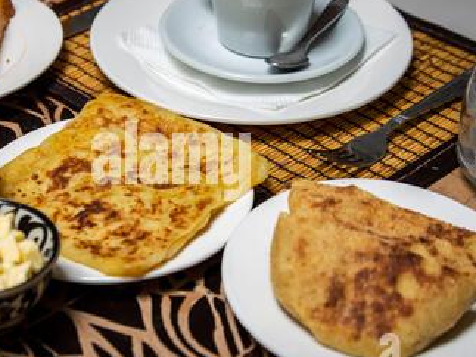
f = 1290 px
| est. distance the white ceramic dish at (235, 67) to the round white plate at (170, 98) | 6.5 cm. |
